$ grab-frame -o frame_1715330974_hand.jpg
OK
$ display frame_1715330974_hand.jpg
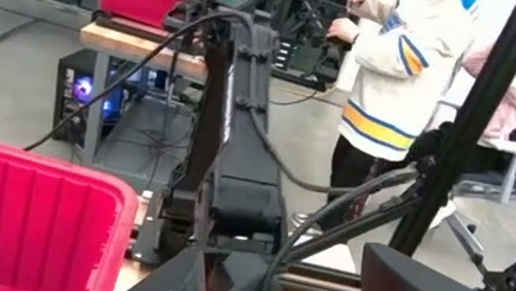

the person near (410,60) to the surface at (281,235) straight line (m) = 1.33
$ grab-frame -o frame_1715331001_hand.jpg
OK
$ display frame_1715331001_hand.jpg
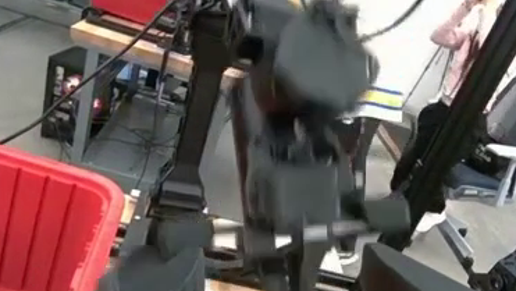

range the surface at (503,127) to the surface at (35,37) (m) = 3.78
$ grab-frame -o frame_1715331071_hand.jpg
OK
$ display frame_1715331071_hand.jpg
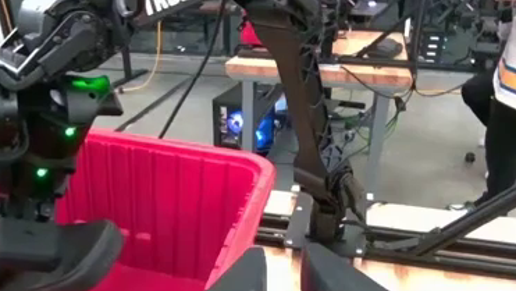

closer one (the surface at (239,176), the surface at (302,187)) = surface at (239,176)
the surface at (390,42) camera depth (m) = 2.15
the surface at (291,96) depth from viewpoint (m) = 0.57
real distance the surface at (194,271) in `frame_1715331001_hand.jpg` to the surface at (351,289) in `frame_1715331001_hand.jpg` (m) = 0.81
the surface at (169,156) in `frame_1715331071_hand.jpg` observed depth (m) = 0.57
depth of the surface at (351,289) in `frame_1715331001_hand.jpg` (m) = 0.84
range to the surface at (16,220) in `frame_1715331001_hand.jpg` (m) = 0.54
